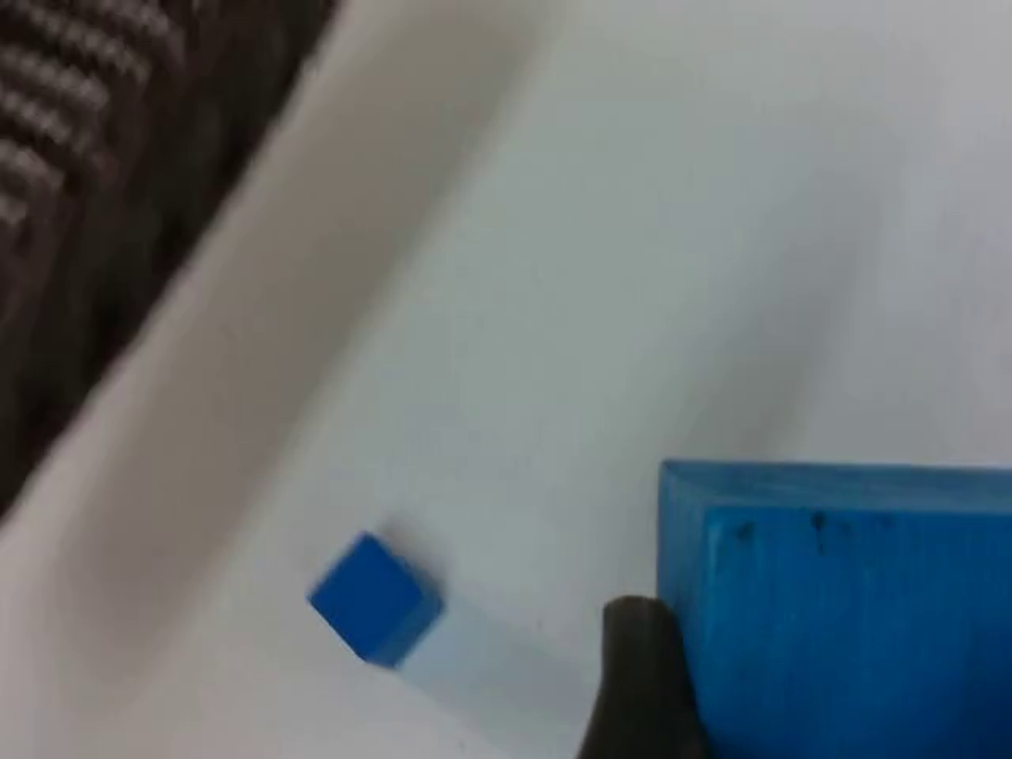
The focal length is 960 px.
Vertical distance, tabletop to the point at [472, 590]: 0.0 centimeters
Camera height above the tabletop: 33.1 centimeters
